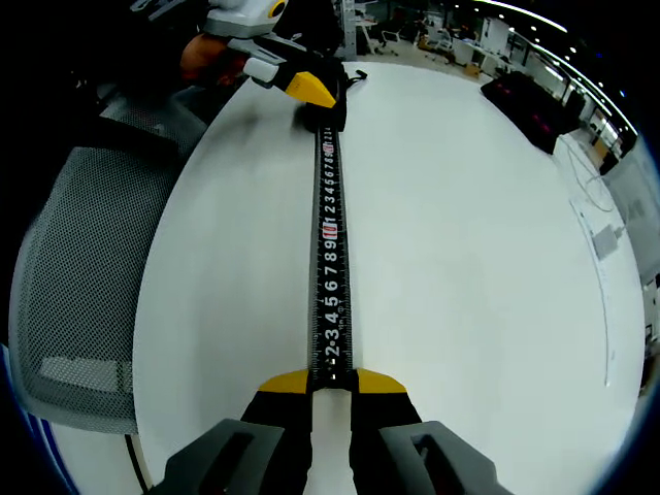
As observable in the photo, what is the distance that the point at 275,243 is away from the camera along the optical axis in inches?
6.29

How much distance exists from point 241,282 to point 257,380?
7.0 cm

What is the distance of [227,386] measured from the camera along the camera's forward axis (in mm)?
120

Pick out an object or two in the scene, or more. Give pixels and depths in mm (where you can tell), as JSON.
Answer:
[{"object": "grey mesh chair", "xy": [72, 290]}, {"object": "blade", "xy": [330, 259], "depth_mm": 132}]

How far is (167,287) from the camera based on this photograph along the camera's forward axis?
15.1cm

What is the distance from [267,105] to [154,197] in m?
0.21

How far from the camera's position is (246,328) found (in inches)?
5.36

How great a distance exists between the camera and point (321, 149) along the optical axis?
178mm

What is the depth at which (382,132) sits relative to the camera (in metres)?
0.21

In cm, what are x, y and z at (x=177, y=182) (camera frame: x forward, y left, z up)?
(20.8, 19.0, 10.1)

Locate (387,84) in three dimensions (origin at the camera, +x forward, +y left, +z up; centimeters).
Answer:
(27.0, -9.4, 30.6)

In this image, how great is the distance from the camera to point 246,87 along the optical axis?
1.047 ft

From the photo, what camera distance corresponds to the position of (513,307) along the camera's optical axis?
12.9 cm

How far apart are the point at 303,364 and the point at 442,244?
0.13 meters

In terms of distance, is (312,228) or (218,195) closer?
(312,228)

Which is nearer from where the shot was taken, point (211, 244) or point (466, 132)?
point (211, 244)

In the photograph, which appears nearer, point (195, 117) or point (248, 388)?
point (248, 388)

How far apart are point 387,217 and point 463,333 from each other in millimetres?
104
